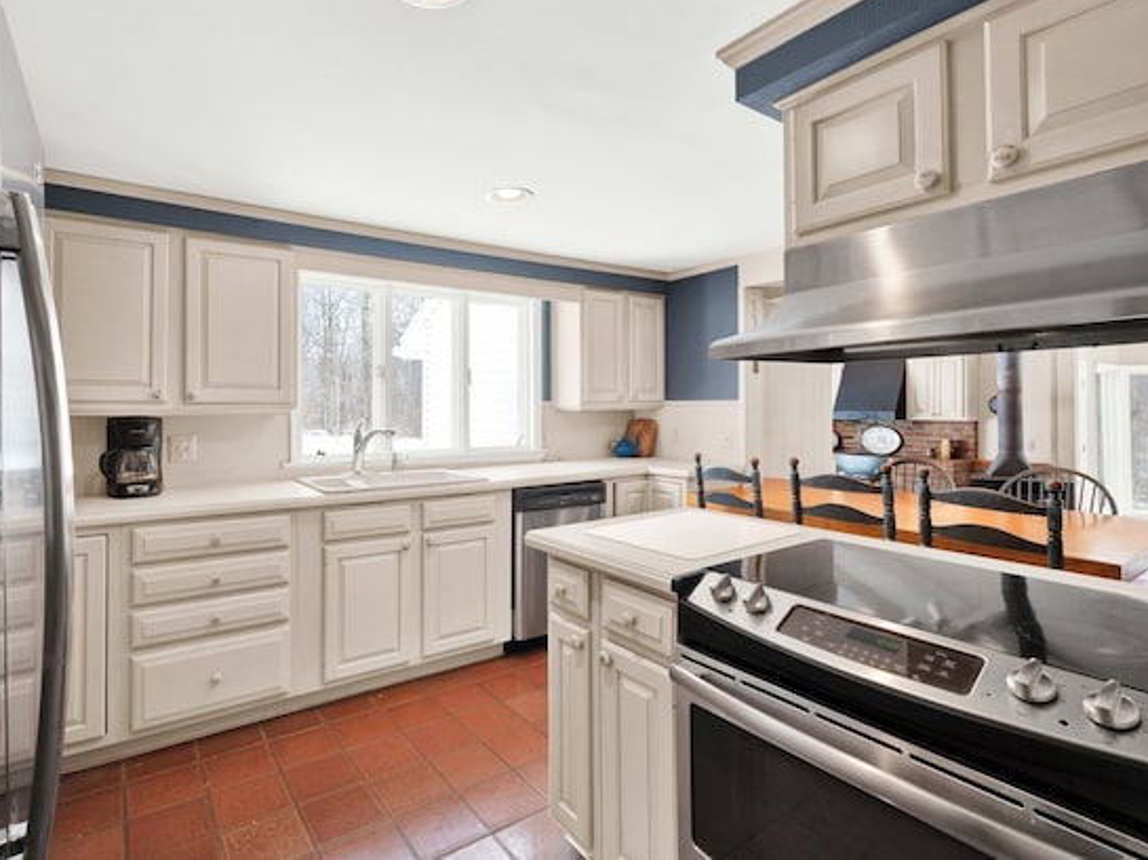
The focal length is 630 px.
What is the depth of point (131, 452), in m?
2.654
